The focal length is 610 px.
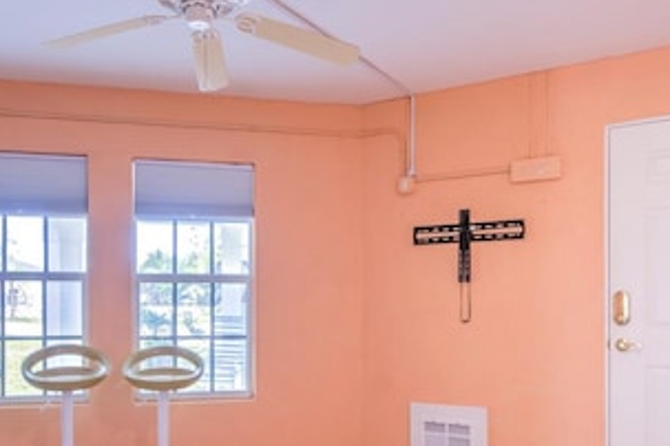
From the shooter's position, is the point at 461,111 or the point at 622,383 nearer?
the point at 622,383

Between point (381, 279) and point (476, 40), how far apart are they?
1.78 meters

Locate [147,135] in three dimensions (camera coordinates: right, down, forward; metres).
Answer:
(-1.31, -0.59, 4.25)

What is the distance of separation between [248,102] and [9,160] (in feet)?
5.44

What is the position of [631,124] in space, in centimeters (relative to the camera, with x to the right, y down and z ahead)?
(172, -55, 372)

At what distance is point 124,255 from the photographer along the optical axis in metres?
4.12

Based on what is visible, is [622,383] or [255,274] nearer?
[622,383]

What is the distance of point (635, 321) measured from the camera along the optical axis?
3615 mm

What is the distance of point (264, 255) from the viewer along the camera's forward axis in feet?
14.4

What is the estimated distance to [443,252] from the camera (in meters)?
4.27

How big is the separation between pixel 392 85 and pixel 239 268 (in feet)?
5.45

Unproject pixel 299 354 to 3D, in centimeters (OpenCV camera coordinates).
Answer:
(-26, 97, 438)

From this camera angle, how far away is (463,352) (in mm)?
4138

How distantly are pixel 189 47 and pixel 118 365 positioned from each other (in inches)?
83.4

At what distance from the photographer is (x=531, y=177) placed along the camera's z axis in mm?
3959

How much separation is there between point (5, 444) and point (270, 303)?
1982 mm

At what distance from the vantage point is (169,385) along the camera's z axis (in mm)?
3608

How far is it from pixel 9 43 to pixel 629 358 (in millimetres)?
3987

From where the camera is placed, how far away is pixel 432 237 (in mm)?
4292

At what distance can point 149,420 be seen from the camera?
4051mm
